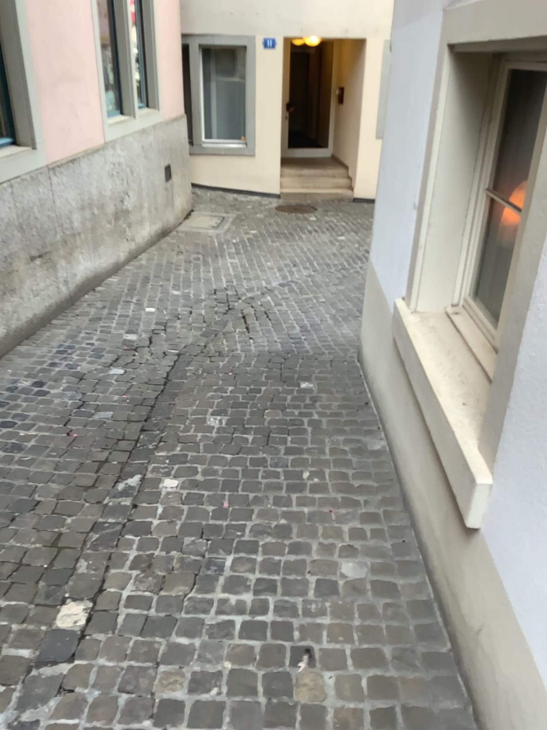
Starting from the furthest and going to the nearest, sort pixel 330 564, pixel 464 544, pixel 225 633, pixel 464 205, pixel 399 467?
pixel 399 467 > pixel 464 205 > pixel 330 564 > pixel 225 633 > pixel 464 544

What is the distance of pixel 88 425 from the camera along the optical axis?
3258 millimetres

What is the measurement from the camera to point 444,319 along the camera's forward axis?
249 centimetres

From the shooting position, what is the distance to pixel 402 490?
265 cm

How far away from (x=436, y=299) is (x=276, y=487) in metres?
1.09

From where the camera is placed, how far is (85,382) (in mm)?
3764

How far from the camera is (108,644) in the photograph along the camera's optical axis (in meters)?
1.90

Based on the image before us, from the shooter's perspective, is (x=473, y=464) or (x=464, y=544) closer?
(x=473, y=464)

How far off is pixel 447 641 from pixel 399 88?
7.60 ft

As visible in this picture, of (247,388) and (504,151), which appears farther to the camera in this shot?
(247,388)

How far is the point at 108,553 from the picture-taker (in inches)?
90.9

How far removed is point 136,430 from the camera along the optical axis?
10.6ft

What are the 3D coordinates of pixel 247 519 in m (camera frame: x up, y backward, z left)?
(-0.67, -2.52, 0.10)

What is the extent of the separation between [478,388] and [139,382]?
2.39m

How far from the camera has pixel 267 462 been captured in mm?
2941

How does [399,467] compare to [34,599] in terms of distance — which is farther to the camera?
[399,467]

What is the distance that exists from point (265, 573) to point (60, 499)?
3.30ft

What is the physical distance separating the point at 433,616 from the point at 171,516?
1117 millimetres

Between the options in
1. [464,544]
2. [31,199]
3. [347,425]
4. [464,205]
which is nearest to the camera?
[464,544]

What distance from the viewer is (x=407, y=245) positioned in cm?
272

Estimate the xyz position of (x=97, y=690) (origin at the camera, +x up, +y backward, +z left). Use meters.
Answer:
(-0.97, -1.76, 0.51)

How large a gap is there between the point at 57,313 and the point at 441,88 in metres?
3.50

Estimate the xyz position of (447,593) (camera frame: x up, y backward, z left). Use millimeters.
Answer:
(-736, -1887, -546)
